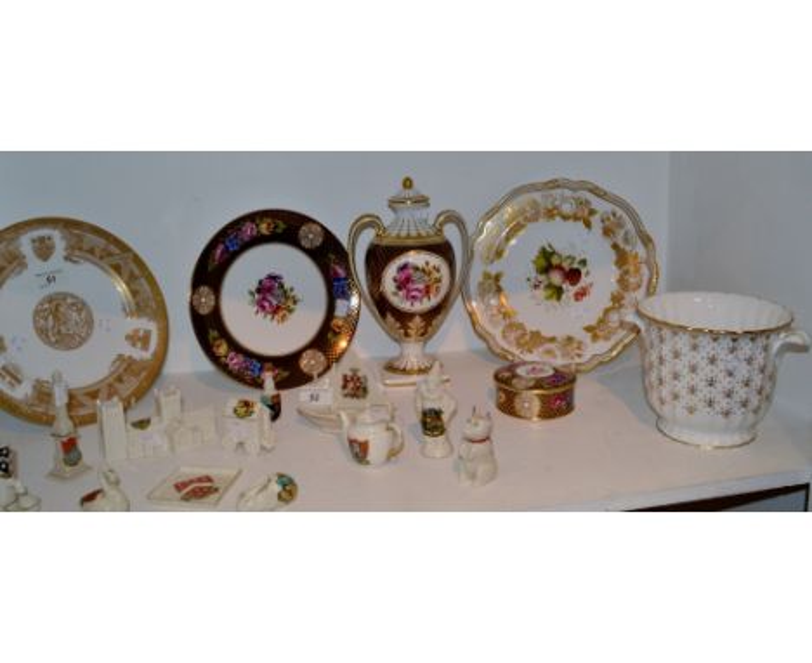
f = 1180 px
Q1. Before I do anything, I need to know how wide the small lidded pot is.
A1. The real-world width of the small lidded pot is close to 0.09 m.

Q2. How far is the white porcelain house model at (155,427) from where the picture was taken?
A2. From where the picture was taken, the white porcelain house model at (155,427) is about 1.25 m away.

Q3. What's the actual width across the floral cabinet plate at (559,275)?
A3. The breadth of the floral cabinet plate at (559,275) is about 0.24 m.

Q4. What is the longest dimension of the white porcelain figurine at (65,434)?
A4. The estimate for the length of the white porcelain figurine at (65,434) is 0.11 m.

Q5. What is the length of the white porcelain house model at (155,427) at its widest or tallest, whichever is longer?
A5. The longest side of the white porcelain house model at (155,427) is approximately 0.12 m.

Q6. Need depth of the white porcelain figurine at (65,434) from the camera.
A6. The estimated depth of the white porcelain figurine at (65,434) from the camera is 1.20 m.

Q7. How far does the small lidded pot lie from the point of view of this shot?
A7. Along the camera's viewing axis, the small lidded pot is 1.30 m out.

